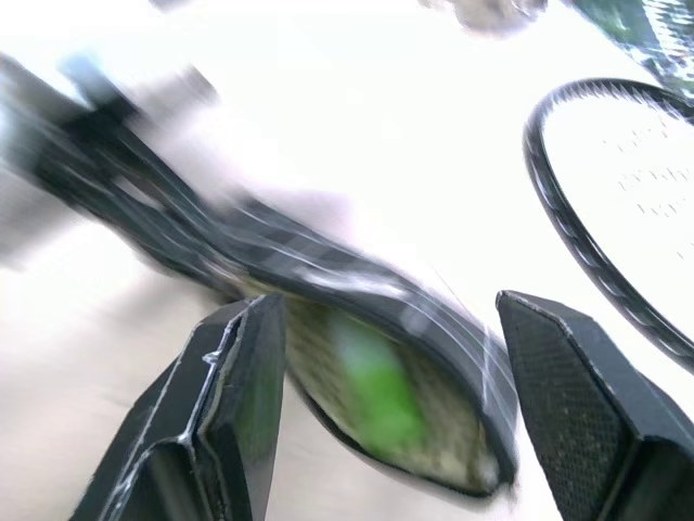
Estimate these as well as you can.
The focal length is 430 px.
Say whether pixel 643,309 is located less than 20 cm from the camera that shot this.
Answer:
No.
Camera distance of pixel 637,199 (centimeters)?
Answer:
29.5 cm.
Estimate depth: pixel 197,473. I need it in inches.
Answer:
2.3 in.
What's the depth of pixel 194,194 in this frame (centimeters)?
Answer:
15.2 cm.
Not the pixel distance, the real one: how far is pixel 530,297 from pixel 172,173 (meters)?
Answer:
0.124 m.
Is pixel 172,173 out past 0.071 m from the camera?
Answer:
Yes.
